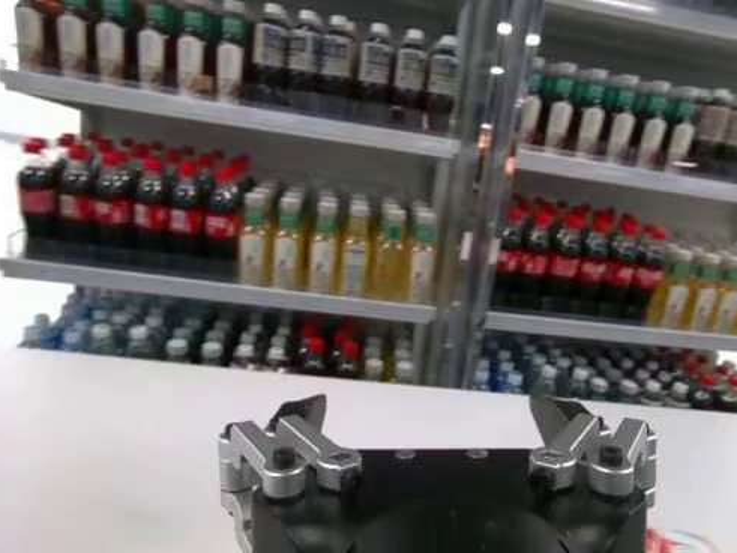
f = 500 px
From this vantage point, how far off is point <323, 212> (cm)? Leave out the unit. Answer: 105.4
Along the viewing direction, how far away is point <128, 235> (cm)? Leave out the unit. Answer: 104.6
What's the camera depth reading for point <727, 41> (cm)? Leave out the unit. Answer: 106.2
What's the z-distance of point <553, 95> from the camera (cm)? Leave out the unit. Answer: 105.8
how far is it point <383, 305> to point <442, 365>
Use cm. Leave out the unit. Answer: 17.9
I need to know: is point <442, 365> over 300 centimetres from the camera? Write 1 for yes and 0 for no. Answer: 0
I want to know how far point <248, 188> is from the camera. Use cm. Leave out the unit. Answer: 111.8
